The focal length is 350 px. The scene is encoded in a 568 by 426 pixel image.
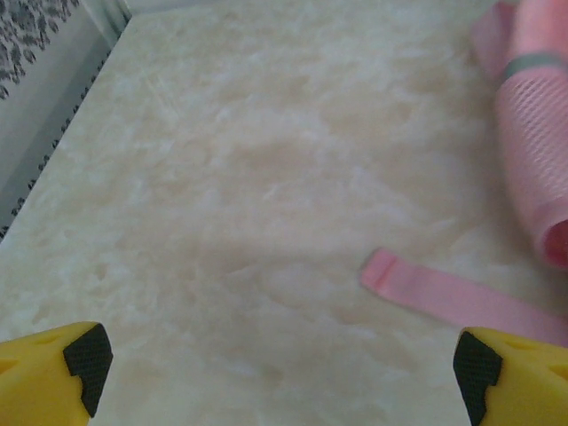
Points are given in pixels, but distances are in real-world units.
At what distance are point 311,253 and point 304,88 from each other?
164 mm

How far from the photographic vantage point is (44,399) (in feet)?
0.234

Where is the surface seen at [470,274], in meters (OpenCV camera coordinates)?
(0.108, 0.033, 0.194)

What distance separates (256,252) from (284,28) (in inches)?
10.48

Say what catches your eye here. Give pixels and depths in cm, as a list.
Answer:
- loose pink strap (462, 296): 18.8 cm

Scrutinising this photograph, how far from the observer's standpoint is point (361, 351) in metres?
0.185

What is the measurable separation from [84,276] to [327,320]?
0.177 meters

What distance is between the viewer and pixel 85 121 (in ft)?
1.172

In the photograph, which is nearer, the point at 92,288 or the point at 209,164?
the point at 92,288

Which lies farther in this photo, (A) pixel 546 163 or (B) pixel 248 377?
(B) pixel 248 377

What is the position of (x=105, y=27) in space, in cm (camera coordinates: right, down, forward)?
(-23.9, -25.9, 47.6)

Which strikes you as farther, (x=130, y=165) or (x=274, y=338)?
(x=130, y=165)

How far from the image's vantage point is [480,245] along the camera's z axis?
20.2cm

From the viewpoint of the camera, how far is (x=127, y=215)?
274 millimetres

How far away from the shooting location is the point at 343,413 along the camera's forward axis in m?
0.171

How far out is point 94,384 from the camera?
8.9 cm

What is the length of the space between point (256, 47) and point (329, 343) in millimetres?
305

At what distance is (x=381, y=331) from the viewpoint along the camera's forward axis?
188 millimetres
